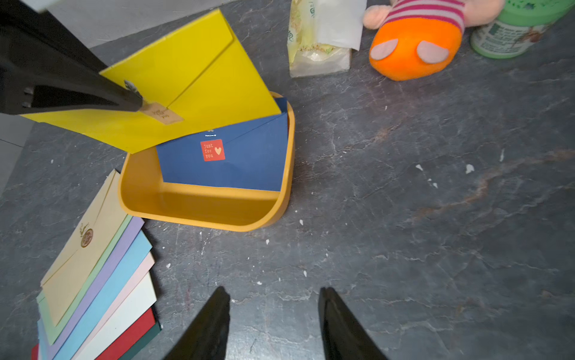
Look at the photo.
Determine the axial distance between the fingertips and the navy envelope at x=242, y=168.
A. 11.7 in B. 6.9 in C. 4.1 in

B. 6.9 in

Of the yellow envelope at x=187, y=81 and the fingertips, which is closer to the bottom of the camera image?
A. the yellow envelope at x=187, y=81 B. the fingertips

B. the fingertips

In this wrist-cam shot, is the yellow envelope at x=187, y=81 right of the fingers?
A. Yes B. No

B. No

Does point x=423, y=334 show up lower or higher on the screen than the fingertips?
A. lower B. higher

A. lower

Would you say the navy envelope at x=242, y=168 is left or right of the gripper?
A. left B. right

A. left

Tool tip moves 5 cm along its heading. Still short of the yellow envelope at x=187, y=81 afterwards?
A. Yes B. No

A. Yes

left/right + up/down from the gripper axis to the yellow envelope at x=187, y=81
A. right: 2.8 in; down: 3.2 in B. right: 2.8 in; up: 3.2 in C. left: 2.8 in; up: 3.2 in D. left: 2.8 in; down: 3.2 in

C. left: 2.8 in; up: 3.2 in

